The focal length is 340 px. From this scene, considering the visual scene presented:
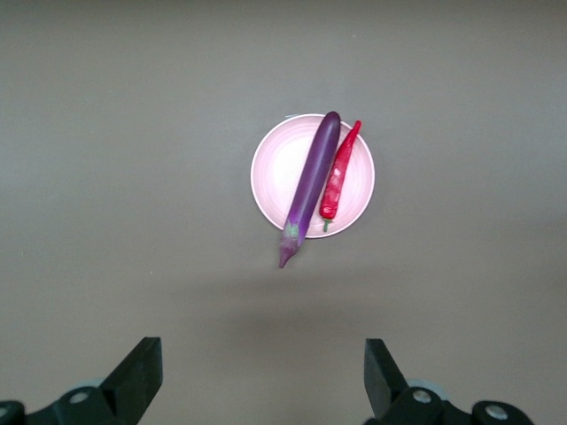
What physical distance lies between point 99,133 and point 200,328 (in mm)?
376

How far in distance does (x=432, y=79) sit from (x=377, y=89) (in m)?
0.093

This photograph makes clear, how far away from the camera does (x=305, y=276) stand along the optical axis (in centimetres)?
58.8

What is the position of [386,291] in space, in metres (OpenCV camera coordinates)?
(0.172, 0.129, 0.587)

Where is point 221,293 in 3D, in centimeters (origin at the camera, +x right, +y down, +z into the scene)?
(-11.1, 13.3, 59.1)

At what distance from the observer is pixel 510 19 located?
560 millimetres

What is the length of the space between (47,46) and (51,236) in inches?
12.62

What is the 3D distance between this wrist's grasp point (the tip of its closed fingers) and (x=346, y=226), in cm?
40.8

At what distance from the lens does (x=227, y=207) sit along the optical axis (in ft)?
1.912

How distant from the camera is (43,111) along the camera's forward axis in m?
0.575

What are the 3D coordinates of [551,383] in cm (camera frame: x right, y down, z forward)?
(46.0, 29.1, 59.2)

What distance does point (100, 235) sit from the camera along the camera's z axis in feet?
1.926

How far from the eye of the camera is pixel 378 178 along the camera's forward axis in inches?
22.75

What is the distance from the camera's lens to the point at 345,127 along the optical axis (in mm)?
552

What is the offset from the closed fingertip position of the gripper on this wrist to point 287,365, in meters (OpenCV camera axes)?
(0.012, 0.197, 0.432)

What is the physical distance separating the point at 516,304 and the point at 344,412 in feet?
1.158

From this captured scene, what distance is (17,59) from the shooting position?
1.876ft

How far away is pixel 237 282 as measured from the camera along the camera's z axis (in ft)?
1.935

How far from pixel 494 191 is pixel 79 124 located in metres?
0.712

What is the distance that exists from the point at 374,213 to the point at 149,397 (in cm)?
49.5

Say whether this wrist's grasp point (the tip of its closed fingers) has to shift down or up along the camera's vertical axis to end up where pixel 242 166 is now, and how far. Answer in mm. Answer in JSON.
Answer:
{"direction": "up", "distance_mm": 146}

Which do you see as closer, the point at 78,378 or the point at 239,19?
the point at 239,19

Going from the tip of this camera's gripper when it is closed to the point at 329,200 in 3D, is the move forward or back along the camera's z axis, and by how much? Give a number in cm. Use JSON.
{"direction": "forward", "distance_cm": 38.1}
